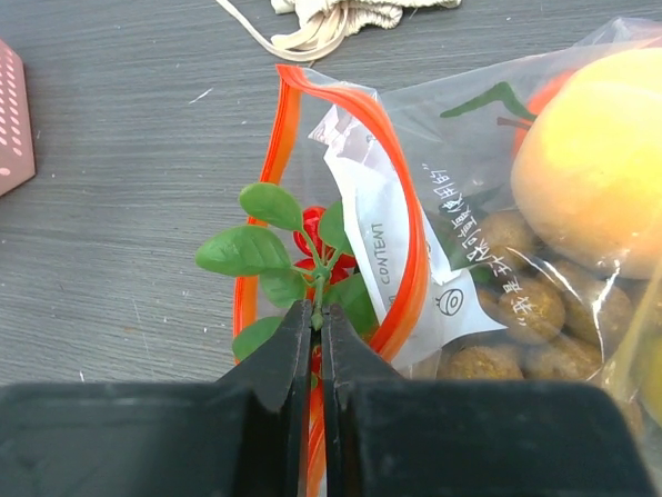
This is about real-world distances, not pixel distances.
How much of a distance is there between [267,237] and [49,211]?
1.080 ft

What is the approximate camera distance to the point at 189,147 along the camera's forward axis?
0.36 meters

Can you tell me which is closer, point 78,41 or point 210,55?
point 210,55

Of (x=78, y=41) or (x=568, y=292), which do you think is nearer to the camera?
(x=568, y=292)

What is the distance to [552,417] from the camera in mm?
33

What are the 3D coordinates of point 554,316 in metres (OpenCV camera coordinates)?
(0.083, 0.025, 0.162)

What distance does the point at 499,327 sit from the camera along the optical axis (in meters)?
0.16

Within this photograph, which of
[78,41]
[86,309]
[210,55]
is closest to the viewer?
[86,309]

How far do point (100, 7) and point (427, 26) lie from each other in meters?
0.39

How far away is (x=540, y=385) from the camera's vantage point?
0.04 m

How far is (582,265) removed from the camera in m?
0.16

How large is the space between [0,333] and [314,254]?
323 millimetres

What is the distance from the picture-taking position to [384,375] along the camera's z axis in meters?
0.08

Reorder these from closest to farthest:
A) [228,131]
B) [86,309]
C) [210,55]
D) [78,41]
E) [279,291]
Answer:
1. [279,291]
2. [86,309]
3. [228,131]
4. [210,55]
5. [78,41]

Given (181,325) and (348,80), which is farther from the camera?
(348,80)

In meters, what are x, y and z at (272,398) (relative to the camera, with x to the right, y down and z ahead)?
(-0.009, 0.024, 0.069)

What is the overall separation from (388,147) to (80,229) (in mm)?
309

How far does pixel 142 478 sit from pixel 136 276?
32.6 cm

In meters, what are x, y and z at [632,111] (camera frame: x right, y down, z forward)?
(0.095, -0.043, 0.139)

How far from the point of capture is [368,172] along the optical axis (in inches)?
6.37

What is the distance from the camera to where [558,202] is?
0.520 feet

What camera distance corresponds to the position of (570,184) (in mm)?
152

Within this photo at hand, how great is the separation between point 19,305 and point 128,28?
1.006 ft
